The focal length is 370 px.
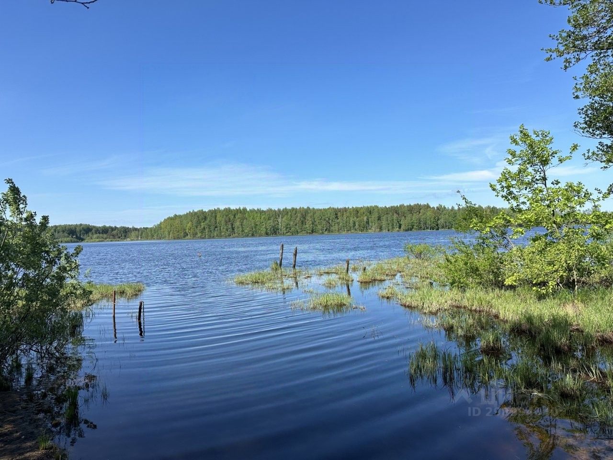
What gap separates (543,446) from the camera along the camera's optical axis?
604cm

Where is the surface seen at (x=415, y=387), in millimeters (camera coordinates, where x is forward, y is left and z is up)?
(8758, -2558, -3678)

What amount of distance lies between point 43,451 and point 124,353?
683 centimetres

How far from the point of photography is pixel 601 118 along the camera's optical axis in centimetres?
1468

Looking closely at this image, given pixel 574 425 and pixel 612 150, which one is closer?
pixel 574 425

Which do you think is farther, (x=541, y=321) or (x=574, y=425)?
(x=541, y=321)

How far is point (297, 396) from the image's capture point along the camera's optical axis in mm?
8539

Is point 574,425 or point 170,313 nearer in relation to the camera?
point 574,425

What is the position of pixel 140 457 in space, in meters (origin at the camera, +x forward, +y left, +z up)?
(6.23, 2.77, -3.79)

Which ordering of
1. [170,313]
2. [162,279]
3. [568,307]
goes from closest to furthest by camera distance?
[568,307], [170,313], [162,279]

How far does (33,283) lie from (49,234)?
1.76 meters

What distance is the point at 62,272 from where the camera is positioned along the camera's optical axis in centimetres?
1156

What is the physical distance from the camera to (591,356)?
31.6ft

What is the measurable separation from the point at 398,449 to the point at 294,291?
1885cm

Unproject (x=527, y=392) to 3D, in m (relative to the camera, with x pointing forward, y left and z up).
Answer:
(7.89, -4.66, -3.42)

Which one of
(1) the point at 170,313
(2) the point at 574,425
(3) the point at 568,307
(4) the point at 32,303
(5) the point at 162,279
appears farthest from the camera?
(5) the point at 162,279

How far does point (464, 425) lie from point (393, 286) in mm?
17538

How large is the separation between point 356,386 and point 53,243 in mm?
9938

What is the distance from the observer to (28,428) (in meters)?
6.89

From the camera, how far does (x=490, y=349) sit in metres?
10.7

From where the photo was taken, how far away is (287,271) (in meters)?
37.3

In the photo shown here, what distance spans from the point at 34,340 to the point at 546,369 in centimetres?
1428

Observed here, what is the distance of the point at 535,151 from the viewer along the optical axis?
15.6m
